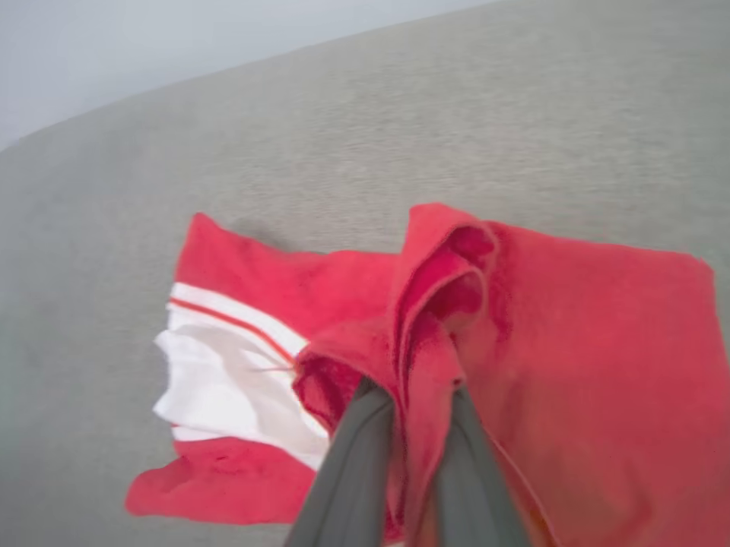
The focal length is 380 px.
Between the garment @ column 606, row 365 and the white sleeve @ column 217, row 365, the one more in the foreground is the garment.
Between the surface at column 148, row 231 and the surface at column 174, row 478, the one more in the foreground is the surface at column 174, row 478.
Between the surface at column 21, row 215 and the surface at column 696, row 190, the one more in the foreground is the surface at column 696, row 190.
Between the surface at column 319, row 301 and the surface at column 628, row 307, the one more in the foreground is the surface at column 628, row 307.
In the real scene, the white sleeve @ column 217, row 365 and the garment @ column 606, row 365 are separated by eighteen centimetres, point to point.
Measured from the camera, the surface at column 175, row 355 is twenty-one centimetres away.
